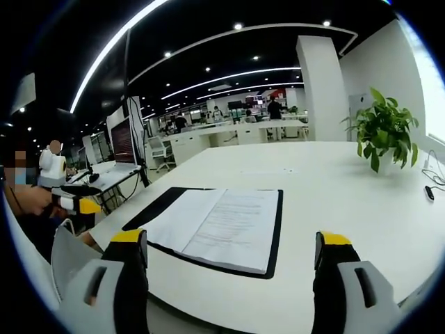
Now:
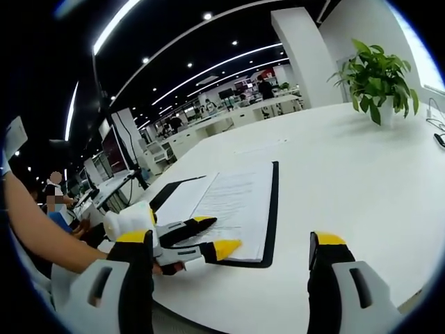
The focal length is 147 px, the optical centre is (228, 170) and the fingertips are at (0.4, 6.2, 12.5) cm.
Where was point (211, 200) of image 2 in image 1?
[220, 214]
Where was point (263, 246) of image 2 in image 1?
[267, 262]
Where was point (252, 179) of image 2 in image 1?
[259, 203]
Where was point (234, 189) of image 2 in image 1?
[242, 209]
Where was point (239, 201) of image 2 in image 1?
[247, 220]
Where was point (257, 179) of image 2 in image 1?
[264, 204]
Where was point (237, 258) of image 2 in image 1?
[243, 269]
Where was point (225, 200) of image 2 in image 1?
[234, 216]
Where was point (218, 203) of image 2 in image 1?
[227, 218]
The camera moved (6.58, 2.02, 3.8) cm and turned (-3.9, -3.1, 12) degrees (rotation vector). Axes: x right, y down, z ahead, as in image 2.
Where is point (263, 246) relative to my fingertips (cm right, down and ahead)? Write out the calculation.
Same point in image 1: (267, 262)
Lens distortion: too large to triangulate
Estimated depth ≈ 19.8 cm
Right of the camera ≈ 5.4 cm
Down from the camera ≈ 11.6 cm
From the fingertips = (right, down, depth) - fingertips = (5.4, 11.6, 19.8) - (0.4, 6.2, 12.5) = (5.0, 5.4, 7.3) cm
Between the fingers? no
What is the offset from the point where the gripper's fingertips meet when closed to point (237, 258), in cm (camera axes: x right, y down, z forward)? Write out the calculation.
Same point in image 1: (243, 269)
Lens distortion: too large to triangulate
Estimated depth ≈ 19.7 cm
Right of the camera ≈ 1.4 cm
Down from the camera ≈ 13.6 cm
From the fingertips = (right, down, depth) - fingertips = (1.4, 13.6, 19.7) - (0.4, 6.2, 12.5) = (1.0, 7.4, 7.2) cm
Between the fingers? no
